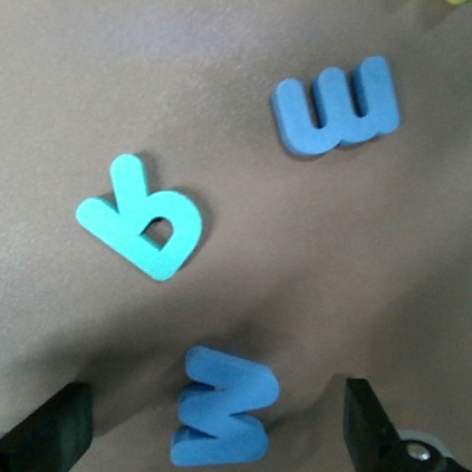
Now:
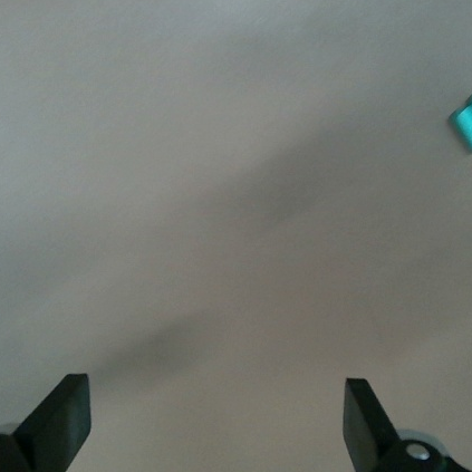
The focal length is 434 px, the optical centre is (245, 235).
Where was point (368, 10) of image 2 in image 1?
out of view
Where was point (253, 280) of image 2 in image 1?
out of view
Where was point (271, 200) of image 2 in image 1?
out of view
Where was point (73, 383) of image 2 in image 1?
on the gripper
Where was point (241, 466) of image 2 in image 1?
out of view
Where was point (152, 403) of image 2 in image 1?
out of view
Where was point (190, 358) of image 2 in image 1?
out of view
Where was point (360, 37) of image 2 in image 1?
out of view
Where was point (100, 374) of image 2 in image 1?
out of view
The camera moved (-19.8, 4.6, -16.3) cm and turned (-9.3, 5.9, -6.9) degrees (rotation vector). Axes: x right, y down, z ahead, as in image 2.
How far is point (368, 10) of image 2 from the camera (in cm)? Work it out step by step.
Same point in image 1: out of view, so can't triangulate
Depth by eye: about 25.4 cm
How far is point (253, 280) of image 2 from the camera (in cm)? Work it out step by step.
Same point in image 1: out of view, so can't triangulate
Depth by eye: about 29.1 cm
